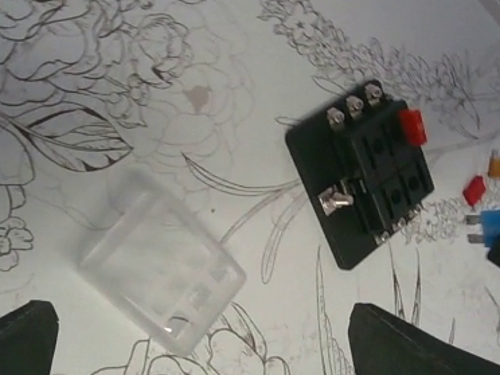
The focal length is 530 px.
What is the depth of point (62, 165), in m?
0.216
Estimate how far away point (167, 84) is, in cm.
23.5
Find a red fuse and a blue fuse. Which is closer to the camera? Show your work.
Red fuse: at (411, 118), depth ≈ 27.2 cm
Blue fuse: at (497, 221), depth ≈ 22.3 cm
Depths: 22.3 < 27.2
Closer: blue fuse
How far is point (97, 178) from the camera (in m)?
0.224
